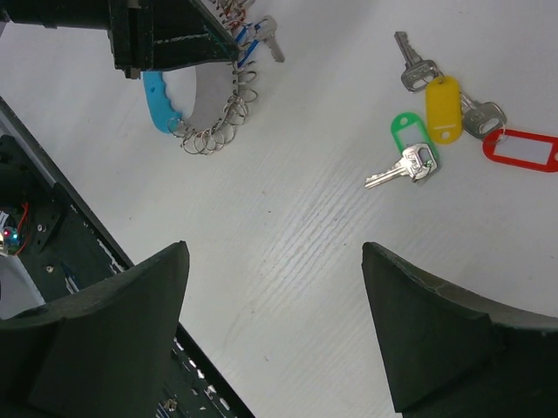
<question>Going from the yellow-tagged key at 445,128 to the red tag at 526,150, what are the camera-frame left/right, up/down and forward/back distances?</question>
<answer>Right: 4 cm, down: 2 cm, back: 2 cm.</answer>
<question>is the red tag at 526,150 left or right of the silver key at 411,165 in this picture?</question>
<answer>Right.</answer>
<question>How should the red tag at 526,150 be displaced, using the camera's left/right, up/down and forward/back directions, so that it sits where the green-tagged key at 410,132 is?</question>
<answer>Left: 6 cm, up: 2 cm, forward: 3 cm.</answer>
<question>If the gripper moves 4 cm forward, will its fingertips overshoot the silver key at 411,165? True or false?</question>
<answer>False.</answer>
